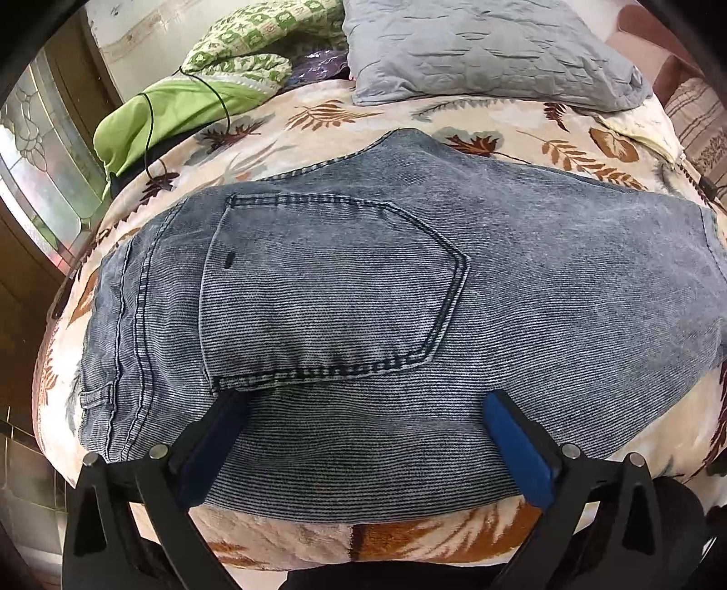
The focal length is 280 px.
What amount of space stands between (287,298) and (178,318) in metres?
0.055

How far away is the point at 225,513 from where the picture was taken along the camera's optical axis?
0.355 feet

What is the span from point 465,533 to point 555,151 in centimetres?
38.2

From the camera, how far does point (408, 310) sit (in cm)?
12.6

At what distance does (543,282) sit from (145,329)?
0.211 meters

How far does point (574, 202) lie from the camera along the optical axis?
0.160 meters

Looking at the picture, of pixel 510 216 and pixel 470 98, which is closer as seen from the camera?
pixel 510 216

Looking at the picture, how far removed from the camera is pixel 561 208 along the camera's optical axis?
0.517 feet

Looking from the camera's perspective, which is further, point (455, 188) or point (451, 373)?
point (455, 188)

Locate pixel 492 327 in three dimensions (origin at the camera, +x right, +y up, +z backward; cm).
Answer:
(6.0, -0.7, -12.0)

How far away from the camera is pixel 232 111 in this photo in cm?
38.0

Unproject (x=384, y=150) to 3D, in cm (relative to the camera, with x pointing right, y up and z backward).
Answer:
(1.7, 12.4, -18.7)

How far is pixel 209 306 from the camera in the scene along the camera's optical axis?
11.3 centimetres

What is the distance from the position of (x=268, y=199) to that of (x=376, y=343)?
10.8 centimetres

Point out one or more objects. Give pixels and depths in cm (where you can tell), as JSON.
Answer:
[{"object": "blanket", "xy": [455, 115], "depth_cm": 30.4}, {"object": "bed", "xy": [290, 118], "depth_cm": 37.0}, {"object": "pants", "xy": [364, 281], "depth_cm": 13.0}, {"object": "pillow", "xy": [481, 50]}]

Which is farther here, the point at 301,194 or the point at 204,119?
the point at 204,119

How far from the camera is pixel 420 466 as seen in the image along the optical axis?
0.089 meters

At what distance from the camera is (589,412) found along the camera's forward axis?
9.0 cm
